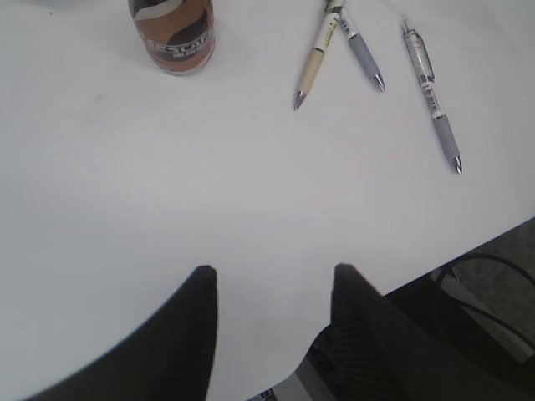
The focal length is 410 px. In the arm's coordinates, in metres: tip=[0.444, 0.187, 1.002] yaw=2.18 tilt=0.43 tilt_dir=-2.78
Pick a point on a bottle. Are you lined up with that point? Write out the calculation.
Bottle: at (175, 28)
Spot straight below the gripper: (241, 236)
Gap right in the image ≈ -0.049 m
Gap up in the image ≈ 0.145 m
Image right, in the arm's axes = (cos(yaw), sin(yaw)) = (cos(2.18), sin(2.18)) = (-0.572, 0.820)
Image up, in the arm's axes = (-sin(yaw), cos(yaw)) = (-0.820, -0.572)
Move = gap right * image right + gap up * image up = -0.049 * (-0.572, 0.820) + 0.145 * (-0.820, -0.572) = (-0.091, -0.123) m
New position = tip + move = (0.444, 0.187) + (-0.091, -0.123) = (0.353, 0.064) m
Distance to move = sqrt((-0.091)^2 + (-0.123)^2) = 0.153 m
Lined up (within 0.02 m)? 0.153 >= 0.02, so no
